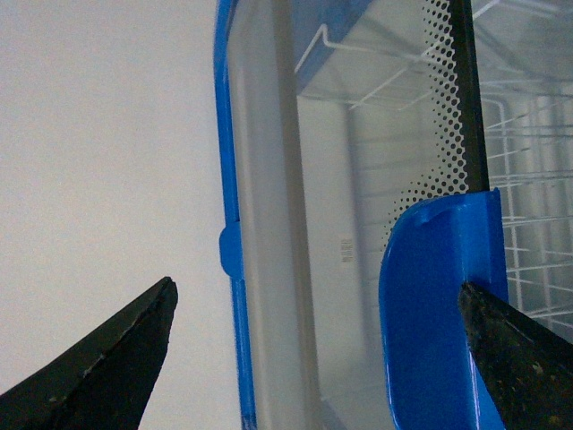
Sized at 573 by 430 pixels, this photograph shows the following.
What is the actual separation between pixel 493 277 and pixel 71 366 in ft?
0.34

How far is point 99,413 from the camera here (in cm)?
6.7

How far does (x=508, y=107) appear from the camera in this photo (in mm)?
378

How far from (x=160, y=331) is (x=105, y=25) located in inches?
22.94

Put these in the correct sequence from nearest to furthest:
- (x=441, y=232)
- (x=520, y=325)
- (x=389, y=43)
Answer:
1. (x=520, y=325)
2. (x=441, y=232)
3. (x=389, y=43)

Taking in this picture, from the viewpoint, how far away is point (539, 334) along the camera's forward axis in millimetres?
75

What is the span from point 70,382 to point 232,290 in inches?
18.90

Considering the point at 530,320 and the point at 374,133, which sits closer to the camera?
the point at 530,320

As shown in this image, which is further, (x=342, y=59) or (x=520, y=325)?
(x=342, y=59)

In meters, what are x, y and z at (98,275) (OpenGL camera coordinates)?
(-0.270, -0.080, -0.511)

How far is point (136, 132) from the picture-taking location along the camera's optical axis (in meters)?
0.53

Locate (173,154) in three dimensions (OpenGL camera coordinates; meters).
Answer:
(-0.170, 0.098, -0.536)

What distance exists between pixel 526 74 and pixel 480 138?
0.32m

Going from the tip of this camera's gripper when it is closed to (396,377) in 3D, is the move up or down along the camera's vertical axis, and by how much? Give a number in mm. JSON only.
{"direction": "down", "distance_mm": 25}

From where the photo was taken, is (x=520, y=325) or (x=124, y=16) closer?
(x=520, y=325)

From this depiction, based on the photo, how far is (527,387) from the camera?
74 millimetres

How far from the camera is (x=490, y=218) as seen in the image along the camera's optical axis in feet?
0.34

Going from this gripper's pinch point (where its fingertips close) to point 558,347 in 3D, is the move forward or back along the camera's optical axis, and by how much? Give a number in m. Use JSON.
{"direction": "back", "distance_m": 0.030}

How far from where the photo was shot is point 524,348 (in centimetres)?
7.5

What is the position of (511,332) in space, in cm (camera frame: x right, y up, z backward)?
(5.0, -2.5, -7.8)

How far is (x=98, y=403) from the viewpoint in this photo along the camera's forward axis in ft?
0.22

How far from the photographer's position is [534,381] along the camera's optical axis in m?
0.07

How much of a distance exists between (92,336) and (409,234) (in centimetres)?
8.6

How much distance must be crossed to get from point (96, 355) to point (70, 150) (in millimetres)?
531

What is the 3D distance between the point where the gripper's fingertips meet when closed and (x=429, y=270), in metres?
0.04

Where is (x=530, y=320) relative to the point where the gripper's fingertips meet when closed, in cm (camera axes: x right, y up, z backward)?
(4.7, -0.2, 2.1)

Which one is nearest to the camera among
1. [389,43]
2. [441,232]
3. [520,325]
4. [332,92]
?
[520,325]
